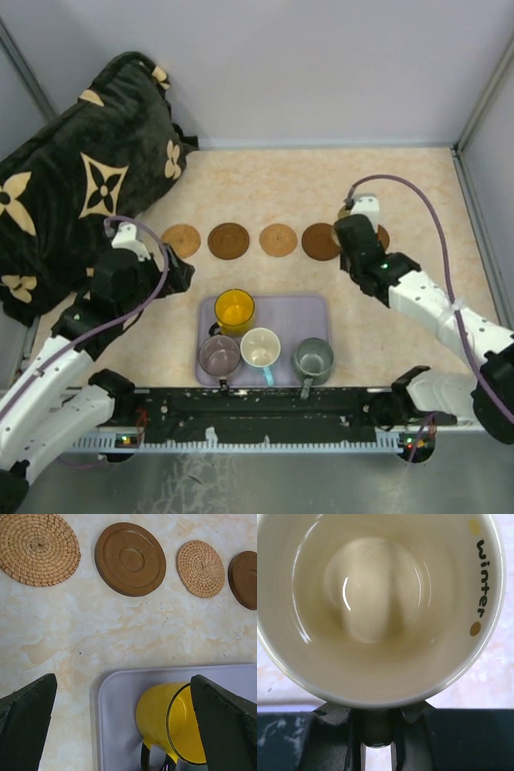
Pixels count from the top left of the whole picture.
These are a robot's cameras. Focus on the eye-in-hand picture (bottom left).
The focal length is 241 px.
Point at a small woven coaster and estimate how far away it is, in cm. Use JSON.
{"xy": [200, 569], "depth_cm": 39.4}
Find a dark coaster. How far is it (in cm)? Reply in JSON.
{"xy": [131, 558], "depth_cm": 34.6}
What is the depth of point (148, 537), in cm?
35.8
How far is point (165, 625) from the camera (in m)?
0.360
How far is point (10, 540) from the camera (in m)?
0.289
